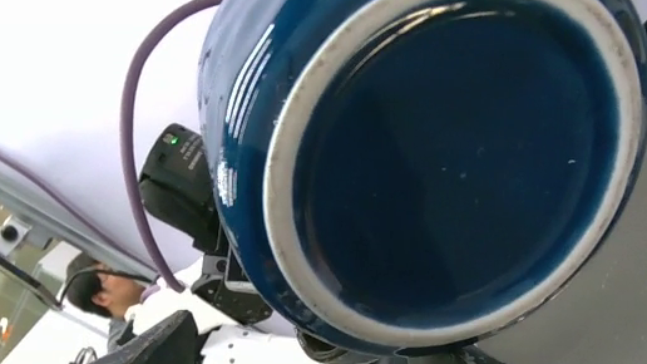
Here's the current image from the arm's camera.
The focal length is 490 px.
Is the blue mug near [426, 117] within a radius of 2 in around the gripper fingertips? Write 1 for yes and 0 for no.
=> 0
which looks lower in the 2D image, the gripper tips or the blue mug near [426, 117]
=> the gripper tips
